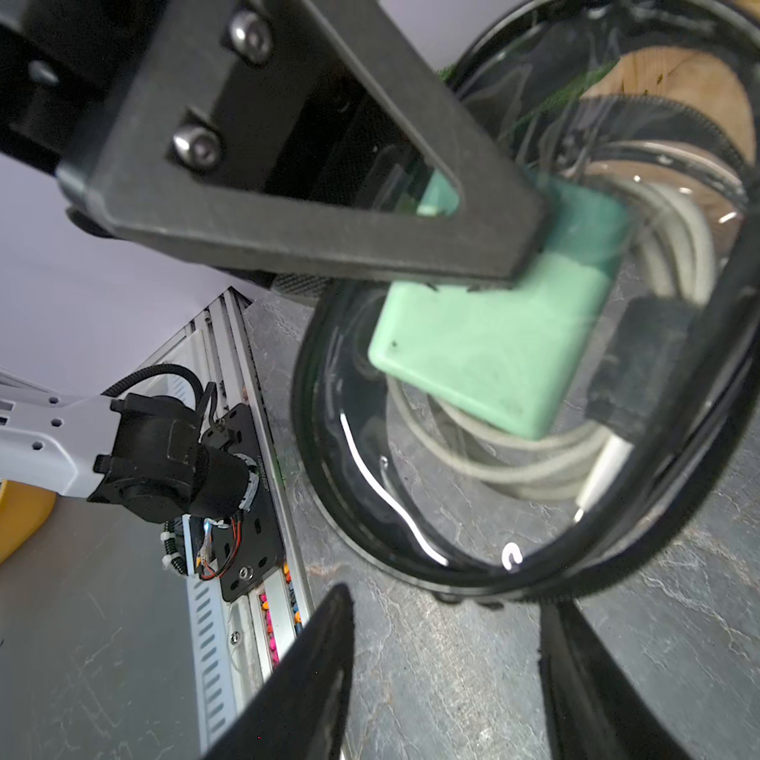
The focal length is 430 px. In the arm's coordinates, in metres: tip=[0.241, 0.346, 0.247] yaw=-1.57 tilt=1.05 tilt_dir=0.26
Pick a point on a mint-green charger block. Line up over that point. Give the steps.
Mint-green charger block: at (487, 349)
Where the gripper would land: (443, 612)
Offset right in the picture ≈ 0.023 m
Offset up in the picture ≈ 0.040 m
Picture right, in the arm's axes = (cos(yaw), sin(yaw)) = (cos(-1.57), sin(-1.57)) = (0.001, -1.000)
Picture up, in the arm's axes = (-sin(yaw), cos(yaw)) = (1.000, 0.001)
Move = offset right × picture right + offset up × picture up = 0.023 × (0.001, -1.000) + 0.040 × (1.000, 0.001) = (0.040, -0.023) m
New position = tip + move = (0.241, 0.346) + (0.040, -0.023) = (0.281, 0.323) m
Length of the move = √(0.040² + (-0.023)²) = 0.046 m
Lined up before moving (within 0.02 m)? 0.046 ≥ 0.02, so no
